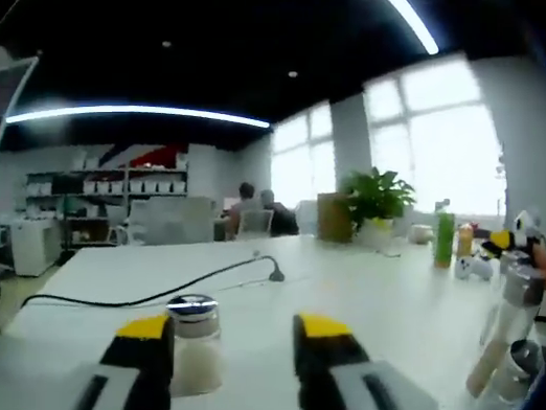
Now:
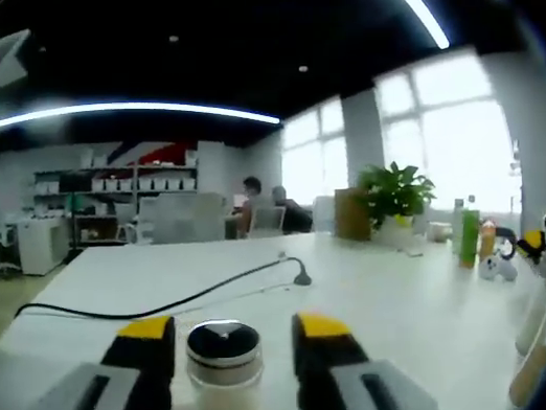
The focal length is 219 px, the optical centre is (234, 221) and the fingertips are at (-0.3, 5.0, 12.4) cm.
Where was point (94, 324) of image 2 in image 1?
[96, 311]
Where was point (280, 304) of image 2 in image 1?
[257, 298]
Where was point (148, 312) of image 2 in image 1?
[140, 300]
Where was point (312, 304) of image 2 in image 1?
[288, 300]
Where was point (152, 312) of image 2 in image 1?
[144, 300]
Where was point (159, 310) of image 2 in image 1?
[149, 298]
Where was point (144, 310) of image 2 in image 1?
[138, 298]
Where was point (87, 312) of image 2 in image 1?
[89, 301]
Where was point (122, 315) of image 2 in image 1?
[120, 303]
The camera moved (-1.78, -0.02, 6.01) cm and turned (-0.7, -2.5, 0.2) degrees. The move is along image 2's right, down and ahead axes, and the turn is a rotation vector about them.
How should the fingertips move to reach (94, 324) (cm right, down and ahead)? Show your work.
Match in image 1: (96, 311)
Lens distortion: too large to triangulate
Depth ~ 23.8 cm
Right of the camera ~ -19.9 cm
Down from the camera ~ 14.7 cm
From the fingertips = (right, down, depth) - fingertips = (-19.9, 14.7, 23.8) - (-0.3, 5.0, 12.4) = (-19.6, 9.7, 11.4) cm
Between the fingers? no
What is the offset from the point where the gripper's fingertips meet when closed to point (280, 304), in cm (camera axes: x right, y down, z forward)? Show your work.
Match in image 1: (257, 298)
Lens distortion: too large to triangulate
Depth ~ 34.0 cm
Right of the camera ~ 7.7 cm
Down from the camera ~ 13.9 cm
From the fingertips = (right, down, depth) - fingertips = (7.7, 13.9, 34.0) - (-0.3, 5.0, 12.4) = (8.0, 8.9, 21.6) cm
Between the fingers? no
